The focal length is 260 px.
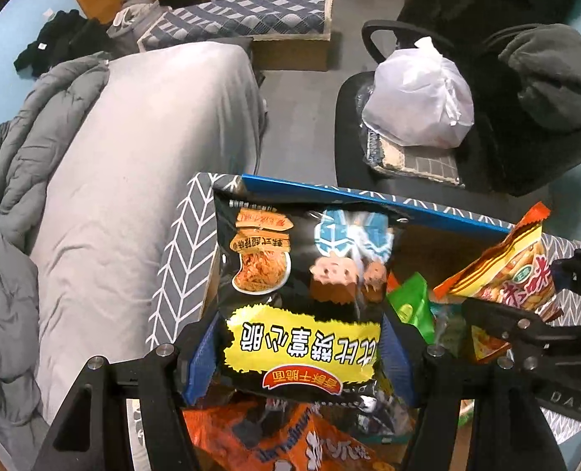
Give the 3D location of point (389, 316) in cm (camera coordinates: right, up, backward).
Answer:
(3.7, -3.0, -8.9)

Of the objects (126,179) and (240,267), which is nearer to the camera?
(240,267)

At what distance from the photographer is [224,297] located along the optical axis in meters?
0.096

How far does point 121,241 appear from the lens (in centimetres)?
57.9

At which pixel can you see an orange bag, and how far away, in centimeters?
[301, 452], 10.4 centimeters

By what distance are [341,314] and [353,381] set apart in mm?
30

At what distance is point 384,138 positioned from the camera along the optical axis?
1.682 ft

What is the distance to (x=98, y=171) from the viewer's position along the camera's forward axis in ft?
2.137

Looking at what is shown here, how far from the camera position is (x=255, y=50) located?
1128 millimetres

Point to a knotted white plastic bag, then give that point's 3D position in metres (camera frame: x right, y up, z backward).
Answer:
[418,105], at (0.254, 0.261, -0.426)

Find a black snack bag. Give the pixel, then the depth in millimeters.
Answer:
(301, 294), 92 millimeters

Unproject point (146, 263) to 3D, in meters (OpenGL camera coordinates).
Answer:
(-0.361, -0.070, -0.575)

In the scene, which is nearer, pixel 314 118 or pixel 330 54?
pixel 314 118

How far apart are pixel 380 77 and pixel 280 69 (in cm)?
106.0

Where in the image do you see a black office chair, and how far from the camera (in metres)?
(351,126), 0.570 metres

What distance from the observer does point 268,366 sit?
0.089 m

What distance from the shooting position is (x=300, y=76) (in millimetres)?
1260

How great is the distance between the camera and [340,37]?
1360 millimetres

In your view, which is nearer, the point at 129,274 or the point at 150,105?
the point at 129,274

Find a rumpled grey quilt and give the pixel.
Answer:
(3, 217)

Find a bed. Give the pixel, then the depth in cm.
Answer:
[133,151], 65.3 cm

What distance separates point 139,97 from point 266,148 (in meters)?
0.608

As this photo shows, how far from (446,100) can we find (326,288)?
21.89 inches
